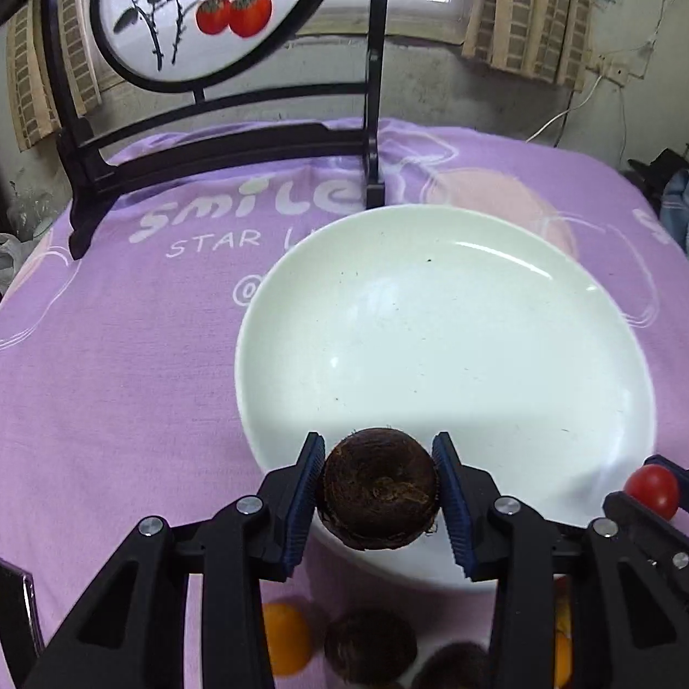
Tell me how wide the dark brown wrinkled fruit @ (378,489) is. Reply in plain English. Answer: Probably around 0.04 m.
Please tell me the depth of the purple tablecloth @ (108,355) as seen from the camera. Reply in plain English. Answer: Roughly 0.19 m from the viewpoint.
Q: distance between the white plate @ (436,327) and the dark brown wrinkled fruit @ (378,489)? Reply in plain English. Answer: About 0.14 m.
